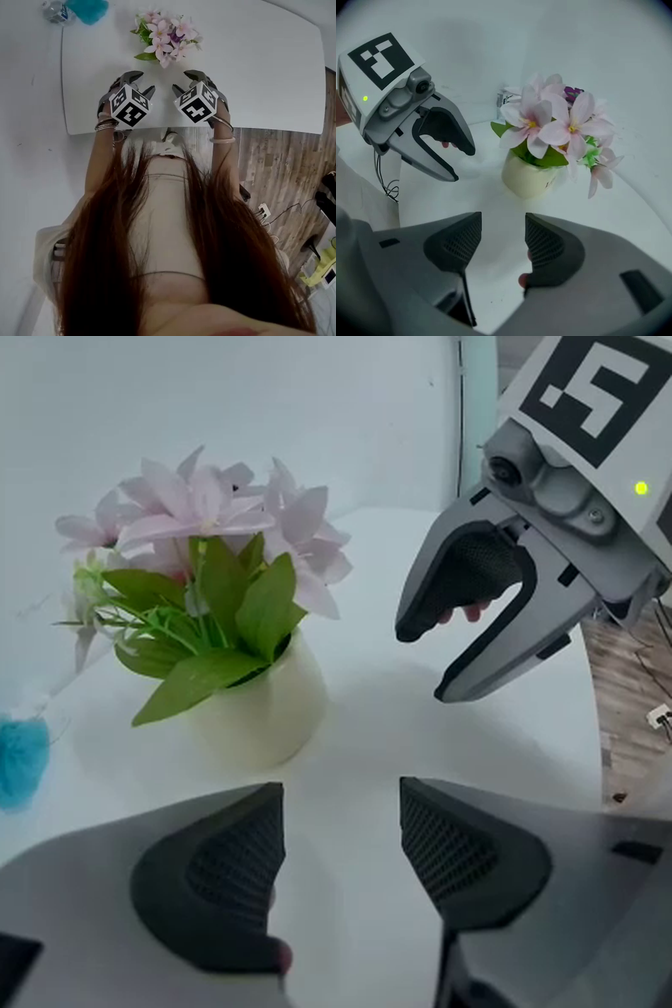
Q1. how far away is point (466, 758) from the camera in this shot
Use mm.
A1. 181 millimetres

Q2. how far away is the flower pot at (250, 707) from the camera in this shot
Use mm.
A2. 152 millimetres

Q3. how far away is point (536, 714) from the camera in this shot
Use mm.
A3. 195 millimetres

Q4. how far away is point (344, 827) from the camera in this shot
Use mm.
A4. 158 millimetres

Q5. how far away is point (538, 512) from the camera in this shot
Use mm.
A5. 89 millimetres

